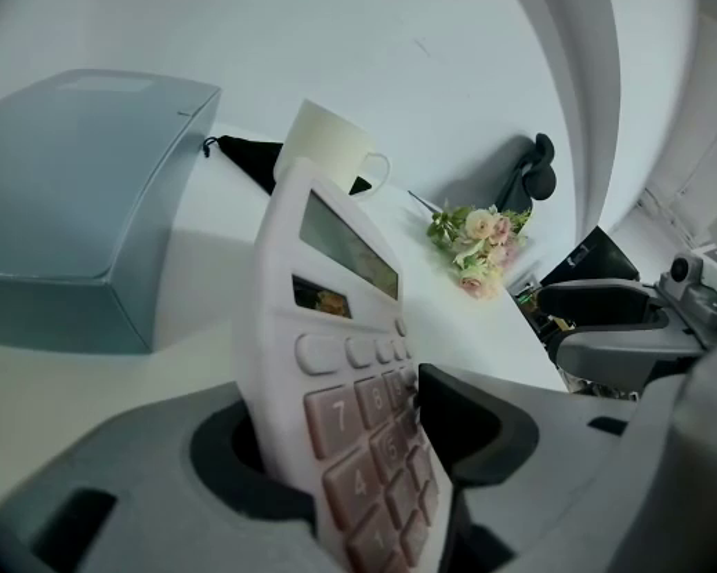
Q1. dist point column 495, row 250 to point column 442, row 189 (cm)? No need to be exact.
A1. 41 cm

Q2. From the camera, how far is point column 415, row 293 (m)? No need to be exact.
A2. 0.22 m

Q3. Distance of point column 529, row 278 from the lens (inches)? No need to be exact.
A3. 67 in

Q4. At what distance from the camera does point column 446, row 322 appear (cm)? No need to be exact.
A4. 22 cm

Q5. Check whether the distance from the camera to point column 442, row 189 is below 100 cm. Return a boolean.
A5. true

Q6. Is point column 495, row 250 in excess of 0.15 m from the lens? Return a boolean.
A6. true

